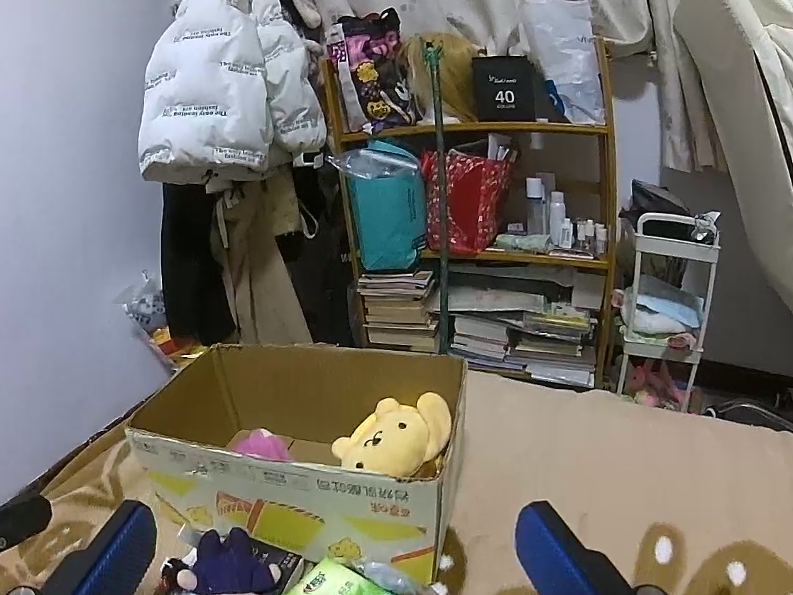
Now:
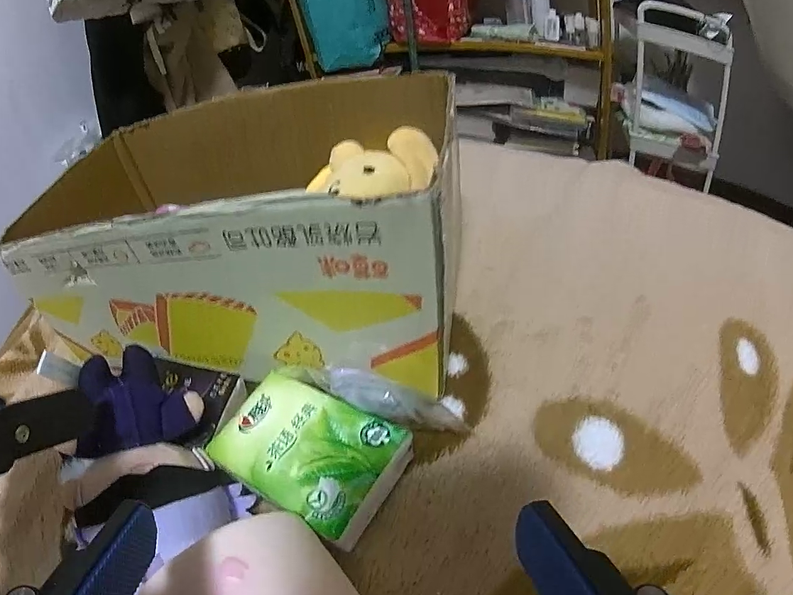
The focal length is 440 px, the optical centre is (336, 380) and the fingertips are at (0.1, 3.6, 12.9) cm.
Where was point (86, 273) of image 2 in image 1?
[206, 472]
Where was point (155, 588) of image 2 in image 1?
out of view
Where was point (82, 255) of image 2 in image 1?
[210, 463]
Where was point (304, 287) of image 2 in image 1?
[358, 515]
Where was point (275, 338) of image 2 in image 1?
[332, 538]
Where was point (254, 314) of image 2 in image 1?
[322, 523]
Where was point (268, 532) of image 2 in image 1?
out of view
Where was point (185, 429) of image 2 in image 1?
[266, 586]
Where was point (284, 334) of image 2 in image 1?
[339, 537]
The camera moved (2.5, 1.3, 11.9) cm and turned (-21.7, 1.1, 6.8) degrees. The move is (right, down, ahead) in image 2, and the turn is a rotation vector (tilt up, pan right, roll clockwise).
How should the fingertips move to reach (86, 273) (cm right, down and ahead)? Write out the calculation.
In image 1: (206, 472)
Lens distortion: too large to triangulate
Depth ≈ 18.4 cm
Right of the camera ≈ -12.1 cm
Down from the camera ≈ -5.2 cm
Offset = (right, down, depth) − fingertips = (-12.1, -5.2, 18.4) − (0.1, 3.6, 12.9) = (-12.2, -8.8, 5.5) cm
Between the fingers? no
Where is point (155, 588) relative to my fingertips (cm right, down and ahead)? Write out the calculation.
In image 1: out of view, so can't triangulate
Depth ≈ 12.6 cm
Right of the camera ≈ -6.0 cm
Down from the camera ≈ 7.0 cm
Offset = (right, down, depth) − fingertips = (-6.0, 7.0, 12.6) − (0.1, 3.6, 12.9) = (-6.1, 3.4, -0.3) cm
Between the fingers? no
